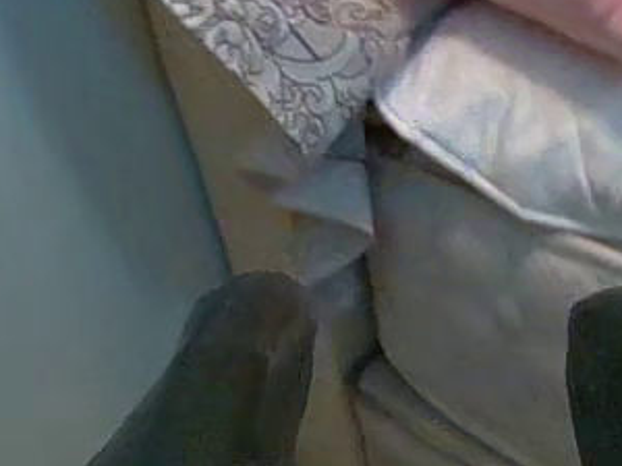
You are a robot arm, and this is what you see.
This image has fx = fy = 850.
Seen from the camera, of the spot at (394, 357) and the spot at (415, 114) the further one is the spot at (394, 357).
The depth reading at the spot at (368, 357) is 0.764 m.
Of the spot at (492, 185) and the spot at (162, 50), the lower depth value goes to the spot at (492, 185).
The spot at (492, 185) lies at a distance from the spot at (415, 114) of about 0.074 m.
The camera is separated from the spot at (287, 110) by 0.524 m.
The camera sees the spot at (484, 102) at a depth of 0.562 m.
